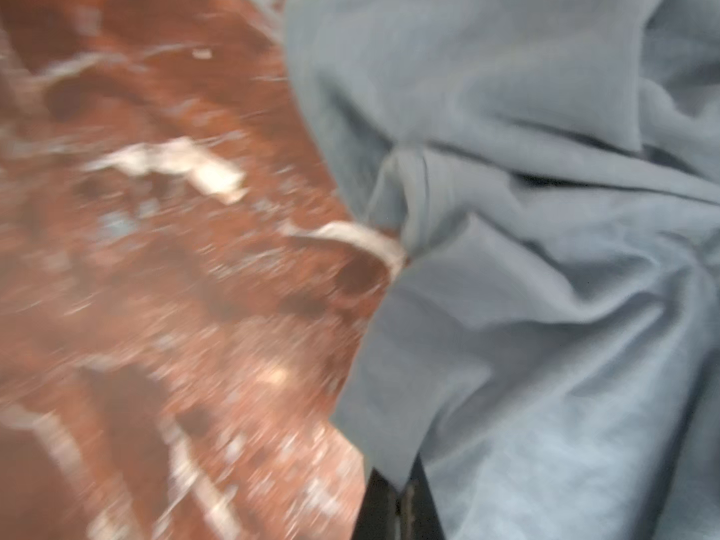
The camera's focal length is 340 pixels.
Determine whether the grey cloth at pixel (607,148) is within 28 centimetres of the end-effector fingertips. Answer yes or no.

Yes

